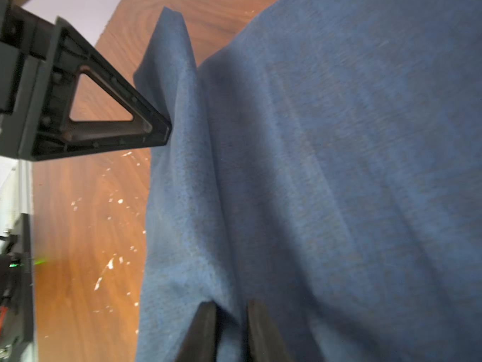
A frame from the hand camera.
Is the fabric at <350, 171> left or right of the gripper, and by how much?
Right by 60 millimeters
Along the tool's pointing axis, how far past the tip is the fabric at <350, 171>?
33 millimeters
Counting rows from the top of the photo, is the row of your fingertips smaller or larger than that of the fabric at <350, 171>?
Larger
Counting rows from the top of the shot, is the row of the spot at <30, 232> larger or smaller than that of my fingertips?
Smaller
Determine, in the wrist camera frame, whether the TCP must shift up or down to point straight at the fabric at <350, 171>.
Up
